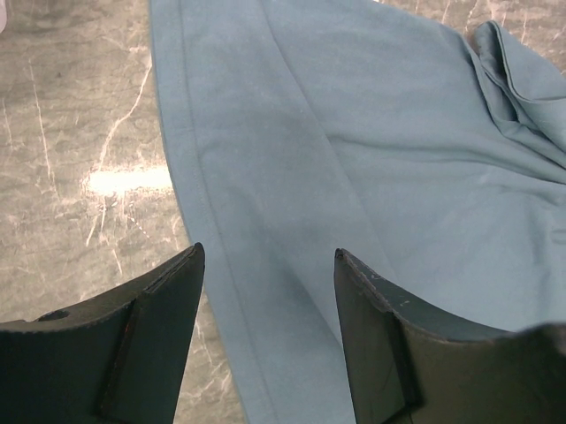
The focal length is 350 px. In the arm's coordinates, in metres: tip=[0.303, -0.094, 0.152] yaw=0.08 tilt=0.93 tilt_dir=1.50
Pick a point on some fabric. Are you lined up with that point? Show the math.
Fabric: pixel (329, 124)
Where the gripper would land, going straight down: (242, 241)
Error right in the picture ≈ 0.073 m
Error up in the picture ≈ 0.101 m
Picture right, in the arm's axes = (cos(yaw), sin(yaw)) = (cos(0.08), sin(0.08)) = (0.997, 0.080)
Picture up, in the arm's axes = (-sin(yaw), cos(yaw)) = (-0.080, 0.997)
Move = error right × picture right + error up × picture up = 0.073 × (0.997, 0.080) + 0.101 × (-0.080, 0.997) = (0.065, 0.107) m
Goal = tip + move = (0.303, -0.094) + (0.065, 0.107) = (0.368, 0.013) m
Length of the move = √(0.065² + 0.107²) = 0.125 m
Lined up (within 0.02 m)? 0.125 ≥ 0.02, so no
